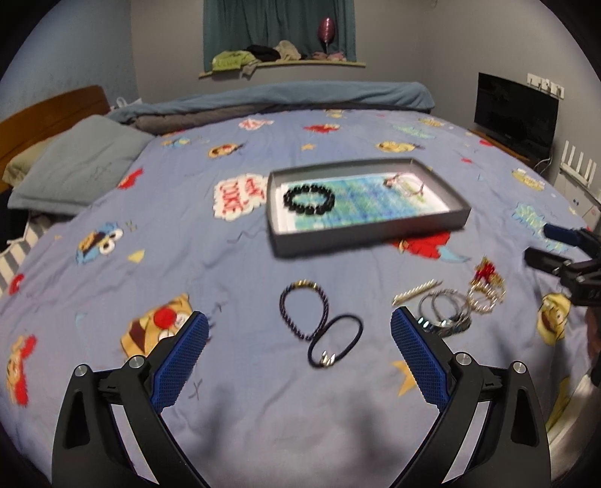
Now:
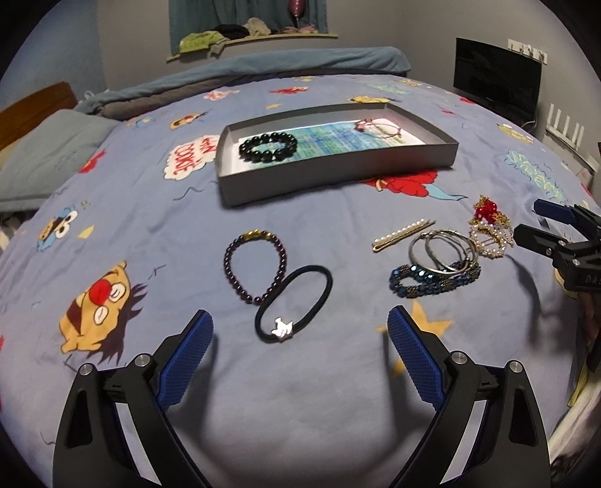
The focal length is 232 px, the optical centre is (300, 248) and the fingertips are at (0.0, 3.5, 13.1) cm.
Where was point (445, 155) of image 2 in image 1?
[459, 219]
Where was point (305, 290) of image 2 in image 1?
[343, 332]
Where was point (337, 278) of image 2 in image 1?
[366, 325]
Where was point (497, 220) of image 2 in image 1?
[493, 281]
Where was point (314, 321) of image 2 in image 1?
[348, 355]
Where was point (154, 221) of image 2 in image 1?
[209, 258]
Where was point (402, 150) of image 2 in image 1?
[423, 218]
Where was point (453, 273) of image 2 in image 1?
[449, 324]
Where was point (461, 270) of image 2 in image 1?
[456, 322]
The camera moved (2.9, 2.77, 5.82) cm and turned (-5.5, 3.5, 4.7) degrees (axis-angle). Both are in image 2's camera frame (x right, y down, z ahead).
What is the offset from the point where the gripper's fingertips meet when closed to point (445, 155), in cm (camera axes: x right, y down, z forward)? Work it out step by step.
Same point in image 1: (459, 219)
Lens distortion: too large to triangulate
Depth by eye ≈ 23.2 cm
Right of the camera ≈ 18.1 cm
Down from the camera ≈ -11.6 cm
Offset = (right, down, depth) − fingertips = (18.1, -11.6, 23.2) − (0.0, 3.5, 13.1) = (18.1, -15.1, 10.1) cm
Between the fingers? no
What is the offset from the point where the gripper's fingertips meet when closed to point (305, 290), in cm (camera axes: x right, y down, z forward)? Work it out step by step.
Same point in image 1: (343, 332)
Lens distortion: too large to triangulate
Depth by eye ≈ 15.3 cm
Right of the camera = (x − centre x) × depth / focal length = (305 − 300) × 15.3 / 232 = 0.3 cm
Down from the camera = (y − centre y) × depth / focal length = (290 − 248) × 15.3 / 232 = 2.8 cm
Offset = (right, down, depth) − fingertips = (0.3, 2.8, 15.3) − (0.0, 3.5, 13.1) = (0.3, -0.7, 2.2) cm
Between the fingers? no
